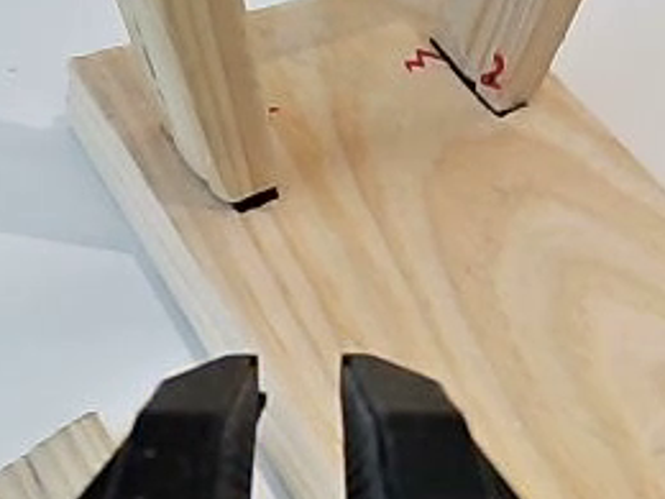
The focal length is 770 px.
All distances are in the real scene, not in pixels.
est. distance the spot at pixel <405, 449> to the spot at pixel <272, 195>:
142 millimeters
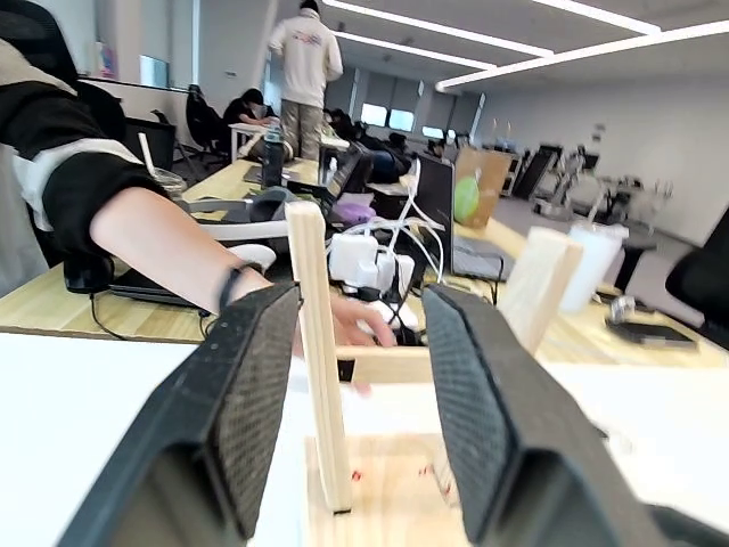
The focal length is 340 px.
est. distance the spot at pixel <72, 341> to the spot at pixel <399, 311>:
430 millimeters
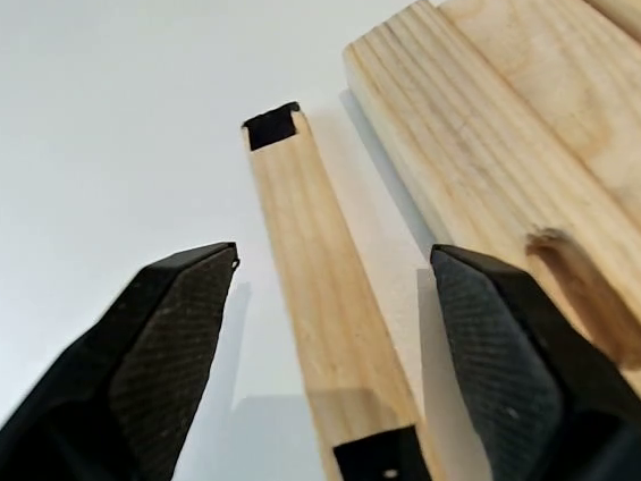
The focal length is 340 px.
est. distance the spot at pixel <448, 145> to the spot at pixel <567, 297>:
56 millimeters
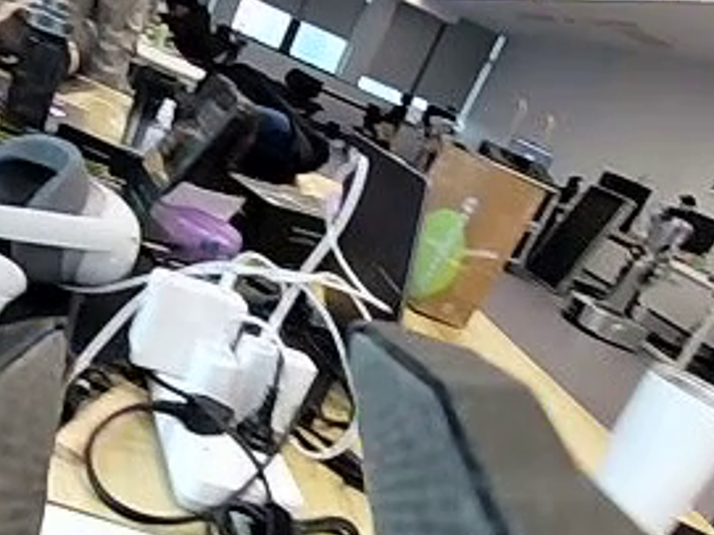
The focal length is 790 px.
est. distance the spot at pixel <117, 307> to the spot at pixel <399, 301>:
278 millimeters
